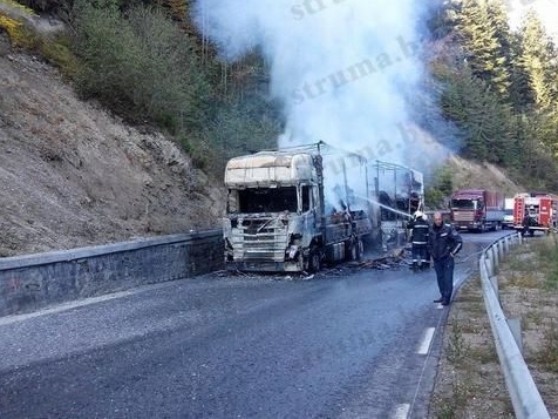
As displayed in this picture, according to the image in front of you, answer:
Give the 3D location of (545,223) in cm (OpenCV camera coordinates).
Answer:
(1668, 88, 3988)

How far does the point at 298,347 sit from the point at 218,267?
11.1 meters

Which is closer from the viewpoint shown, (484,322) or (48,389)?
(48,389)

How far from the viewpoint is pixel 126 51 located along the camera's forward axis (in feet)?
72.3

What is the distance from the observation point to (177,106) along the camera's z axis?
24.1 metres

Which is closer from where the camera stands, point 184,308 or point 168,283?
point 184,308

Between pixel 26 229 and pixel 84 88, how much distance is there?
9363 mm

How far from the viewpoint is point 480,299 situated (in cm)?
1149

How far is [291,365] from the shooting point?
6.87m

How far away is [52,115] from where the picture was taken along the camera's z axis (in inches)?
767

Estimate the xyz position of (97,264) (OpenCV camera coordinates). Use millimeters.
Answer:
(-3851, 1171, 13247)

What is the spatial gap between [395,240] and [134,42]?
471 inches

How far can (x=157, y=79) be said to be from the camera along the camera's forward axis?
2311 centimetres

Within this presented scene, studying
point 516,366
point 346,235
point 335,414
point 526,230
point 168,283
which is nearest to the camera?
point 516,366

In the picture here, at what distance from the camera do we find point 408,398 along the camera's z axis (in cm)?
572

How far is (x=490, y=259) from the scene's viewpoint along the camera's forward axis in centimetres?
1452

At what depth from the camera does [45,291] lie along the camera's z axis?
1162 centimetres

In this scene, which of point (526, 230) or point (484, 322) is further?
point (526, 230)

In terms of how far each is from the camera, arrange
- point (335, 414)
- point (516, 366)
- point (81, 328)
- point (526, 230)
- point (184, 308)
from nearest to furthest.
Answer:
point (516, 366) < point (335, 414) < point (81, 328) < point (184, 308) < point (526, 230)

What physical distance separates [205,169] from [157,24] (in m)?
6.19

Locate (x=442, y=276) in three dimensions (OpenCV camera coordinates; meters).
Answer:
(2.83, 1.16, 10.99)

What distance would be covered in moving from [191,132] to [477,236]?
19.3m

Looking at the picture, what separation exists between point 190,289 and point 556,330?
7587mm
